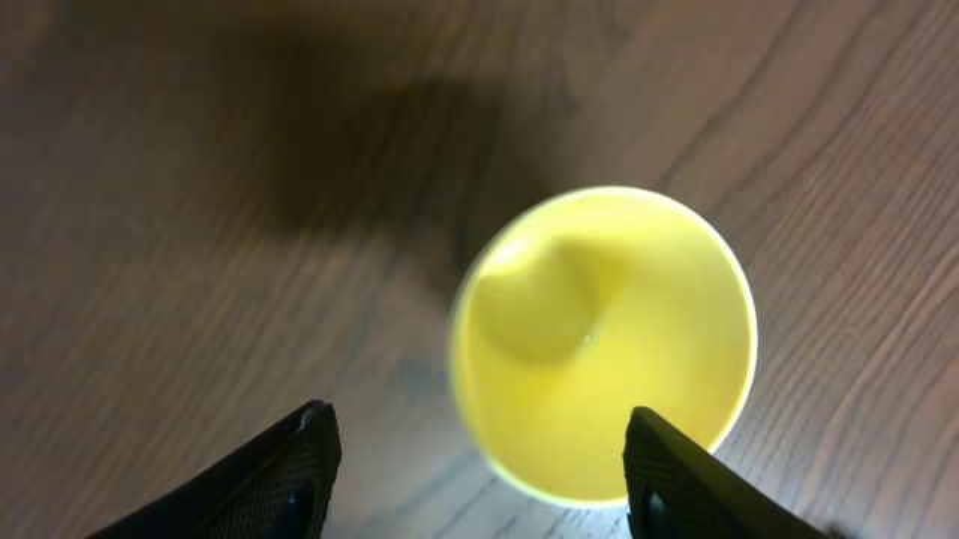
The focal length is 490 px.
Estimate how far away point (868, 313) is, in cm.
20.7
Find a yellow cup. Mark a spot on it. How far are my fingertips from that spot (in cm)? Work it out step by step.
Where the fingertips would meet: at (473, 445), depth ≈ 9.5 cm
Yellow cup: at (604, 324), depth ≈ 19.1 cm
Forward = object depth − fingertip depth = 19.1 − 9.5 = 9.6 cm
Right of the fingertips ≈ 5.1 cm
Down from the fingertips ≈ -1.3 cm
Total distance = √(forward² + right² + down²) = √(9.6² + 5.1² + (-1.3)²) = 10.9 cm
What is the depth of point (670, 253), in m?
0.136
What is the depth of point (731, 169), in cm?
19.9
